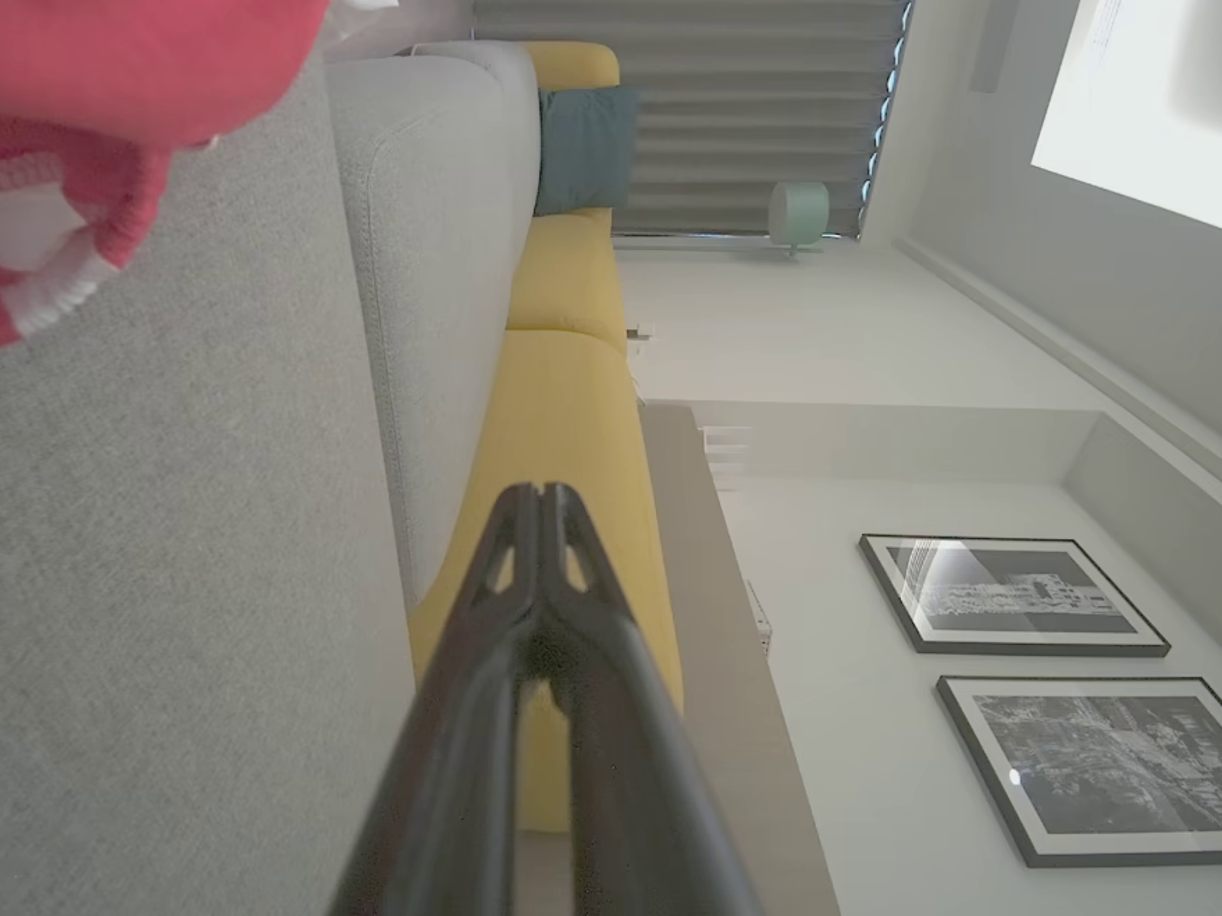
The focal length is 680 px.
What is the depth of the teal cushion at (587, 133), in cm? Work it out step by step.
Real size: about 42.6 cm
Endpoints: (584, 205), (589, 89)
Size in pixels = sqrt((589 - 584)^2 + (205 - 89)^2) = 116 px
Distance from the camera = focal length * real size / size in pixels = 680 * 42.6 / 116 = 249.7 cm
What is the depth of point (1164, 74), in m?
2.146
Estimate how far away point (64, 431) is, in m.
0.167
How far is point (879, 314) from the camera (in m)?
2.759
